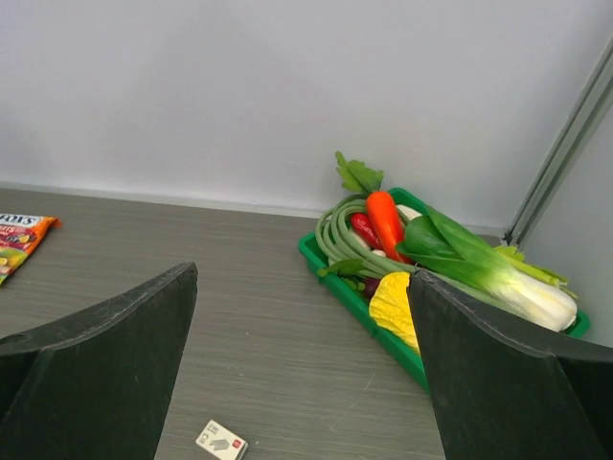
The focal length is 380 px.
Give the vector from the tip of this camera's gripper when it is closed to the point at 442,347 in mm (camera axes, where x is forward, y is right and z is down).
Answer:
(-38, 43, 17)

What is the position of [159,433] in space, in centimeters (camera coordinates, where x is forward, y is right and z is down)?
(11.5, -4.6, 6.3)

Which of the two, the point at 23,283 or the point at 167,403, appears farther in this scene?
the point at 23,283

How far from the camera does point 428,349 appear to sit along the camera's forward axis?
0.124 m

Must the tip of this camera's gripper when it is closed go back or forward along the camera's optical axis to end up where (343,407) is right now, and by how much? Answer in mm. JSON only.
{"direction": "forward", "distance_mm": 340}

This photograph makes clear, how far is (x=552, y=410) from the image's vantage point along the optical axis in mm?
62

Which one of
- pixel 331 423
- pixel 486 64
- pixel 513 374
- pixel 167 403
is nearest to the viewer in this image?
pixel 513 374

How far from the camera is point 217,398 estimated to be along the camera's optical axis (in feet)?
1.637

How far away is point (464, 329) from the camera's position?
0.096 metres

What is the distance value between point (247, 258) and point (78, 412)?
23.72 inches

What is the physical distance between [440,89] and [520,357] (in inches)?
22.75

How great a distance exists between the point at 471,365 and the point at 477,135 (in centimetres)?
60.3

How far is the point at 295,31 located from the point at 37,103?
1.682 feet

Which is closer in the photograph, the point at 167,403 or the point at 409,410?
the point at 167,403

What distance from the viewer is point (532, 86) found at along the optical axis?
0.546m

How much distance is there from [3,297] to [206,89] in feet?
1.577

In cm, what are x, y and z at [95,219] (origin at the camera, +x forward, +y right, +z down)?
(74.2, -42.4, -1.9)

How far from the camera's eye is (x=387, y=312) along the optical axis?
48.2cm

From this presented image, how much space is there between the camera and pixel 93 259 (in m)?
0.671

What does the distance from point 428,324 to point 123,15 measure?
25.54 inches

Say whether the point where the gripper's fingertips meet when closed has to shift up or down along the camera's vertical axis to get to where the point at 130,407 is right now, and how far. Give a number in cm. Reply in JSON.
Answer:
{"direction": "down", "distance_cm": 2.8}

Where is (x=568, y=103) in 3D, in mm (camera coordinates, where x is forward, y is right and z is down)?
(555, 390, -189)

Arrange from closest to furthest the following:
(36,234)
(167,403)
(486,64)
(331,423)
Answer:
(167,403) < (331,423) < (486,64) < (36,234)

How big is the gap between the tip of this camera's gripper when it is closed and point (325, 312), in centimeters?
45.9

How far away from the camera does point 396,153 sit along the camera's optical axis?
25.97 inches

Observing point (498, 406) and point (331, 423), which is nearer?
point (498, 406)

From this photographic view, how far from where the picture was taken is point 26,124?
73.2 cm
